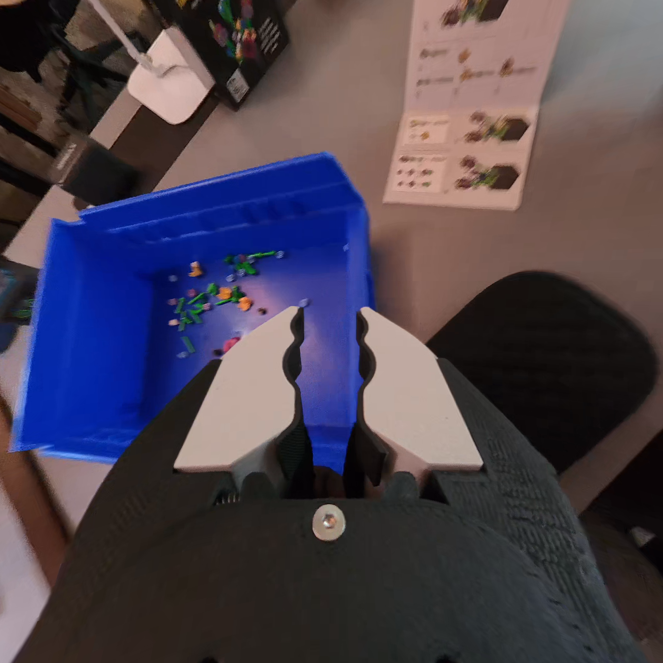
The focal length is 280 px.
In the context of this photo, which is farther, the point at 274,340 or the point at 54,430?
the point at 54,430

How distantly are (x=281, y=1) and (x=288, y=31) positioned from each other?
0.056 metres

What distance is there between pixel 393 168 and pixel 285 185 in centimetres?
13.1

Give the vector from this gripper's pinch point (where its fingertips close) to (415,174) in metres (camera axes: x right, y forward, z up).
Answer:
(0.084, 0.133, 0.146)

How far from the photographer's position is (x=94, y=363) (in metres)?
0.285

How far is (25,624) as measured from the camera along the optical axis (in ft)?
0.944

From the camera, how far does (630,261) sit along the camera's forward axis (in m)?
0.215

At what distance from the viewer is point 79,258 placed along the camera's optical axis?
0.931 ft

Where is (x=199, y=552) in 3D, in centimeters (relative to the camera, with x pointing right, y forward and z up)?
(-2.2, 4.6, -3.6)

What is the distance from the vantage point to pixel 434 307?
25.2 centimetres

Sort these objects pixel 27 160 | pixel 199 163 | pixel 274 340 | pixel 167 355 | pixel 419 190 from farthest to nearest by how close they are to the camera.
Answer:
pixel 27 160 > pixel 199 163 > pixel 167 355 > pixel 419 190 > pixel 274 340

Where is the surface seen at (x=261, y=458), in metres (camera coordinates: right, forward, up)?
(-0.016, 0.065, -0.030)

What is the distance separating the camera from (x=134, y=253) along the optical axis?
1.040 feet

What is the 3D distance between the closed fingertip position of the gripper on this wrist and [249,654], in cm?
11.9

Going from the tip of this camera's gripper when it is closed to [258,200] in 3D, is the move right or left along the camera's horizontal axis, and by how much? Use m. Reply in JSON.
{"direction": "left", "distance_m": 0.060}

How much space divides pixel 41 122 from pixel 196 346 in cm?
257.0

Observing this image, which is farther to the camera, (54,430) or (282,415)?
(54,430)

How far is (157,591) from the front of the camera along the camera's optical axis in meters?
0.042

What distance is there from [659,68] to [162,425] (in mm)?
428

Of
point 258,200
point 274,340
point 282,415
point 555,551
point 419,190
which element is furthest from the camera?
point 419,190

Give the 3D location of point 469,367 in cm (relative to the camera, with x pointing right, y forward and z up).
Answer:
(11.0, 22.2, -2.9)

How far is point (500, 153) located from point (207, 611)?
1.121ft

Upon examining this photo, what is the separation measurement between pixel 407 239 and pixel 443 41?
172 millimetres

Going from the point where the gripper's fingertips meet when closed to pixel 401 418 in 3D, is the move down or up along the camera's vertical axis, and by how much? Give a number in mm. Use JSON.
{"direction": "down", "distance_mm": 32}

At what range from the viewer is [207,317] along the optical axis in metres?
0.320

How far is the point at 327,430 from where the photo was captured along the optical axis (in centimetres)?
25.1

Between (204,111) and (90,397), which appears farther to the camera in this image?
(204,111)
